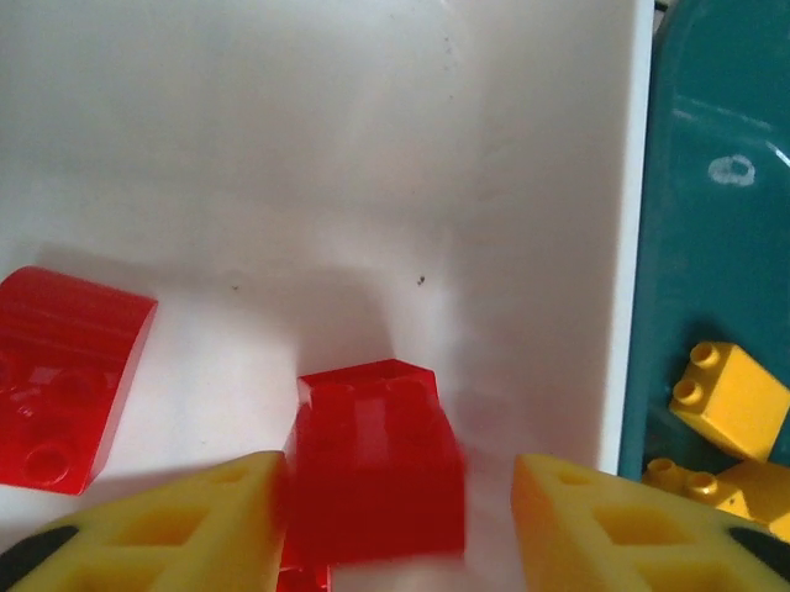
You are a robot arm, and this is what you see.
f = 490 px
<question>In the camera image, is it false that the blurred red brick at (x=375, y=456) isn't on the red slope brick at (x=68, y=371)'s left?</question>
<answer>No</answer>
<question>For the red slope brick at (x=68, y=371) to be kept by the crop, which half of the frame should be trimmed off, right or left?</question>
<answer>Right</answer>
